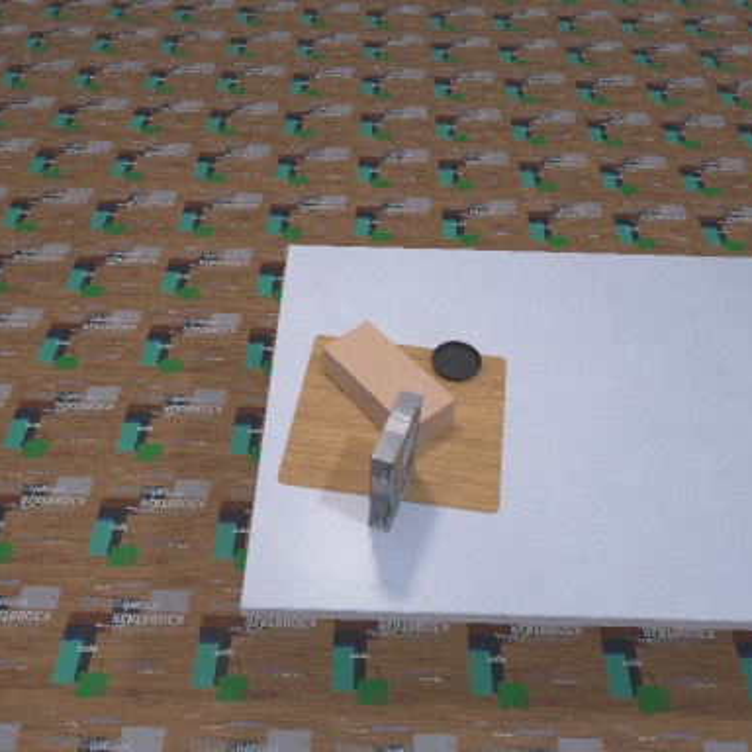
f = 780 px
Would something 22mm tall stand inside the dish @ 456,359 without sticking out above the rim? no
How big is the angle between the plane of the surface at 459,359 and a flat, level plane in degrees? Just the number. 1
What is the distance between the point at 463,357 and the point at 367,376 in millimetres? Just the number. 185
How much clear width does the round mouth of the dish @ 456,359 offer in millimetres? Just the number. 74
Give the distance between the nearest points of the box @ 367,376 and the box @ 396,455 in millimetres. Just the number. 20
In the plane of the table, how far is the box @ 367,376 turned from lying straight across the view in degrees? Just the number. 51
